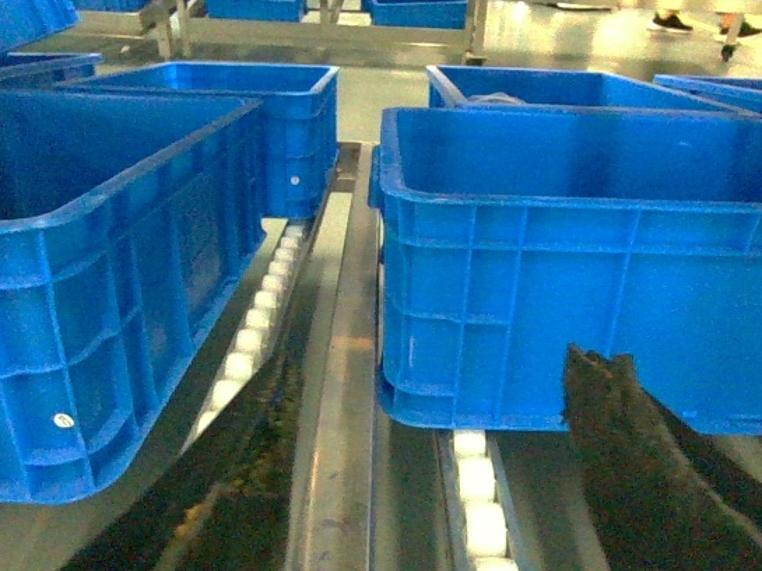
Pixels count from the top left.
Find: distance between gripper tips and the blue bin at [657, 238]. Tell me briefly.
26.2 centimeters away.
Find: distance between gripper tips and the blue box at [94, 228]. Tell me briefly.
25.1 centimeters away.
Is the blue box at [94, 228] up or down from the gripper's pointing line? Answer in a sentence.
To aim directly at the blue box at [94, 228], the end effector must shift, in its own frame, down.
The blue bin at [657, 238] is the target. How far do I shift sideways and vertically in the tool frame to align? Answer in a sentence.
You'd move 14.4 centimeters to the right and 8.9 centimeters down.
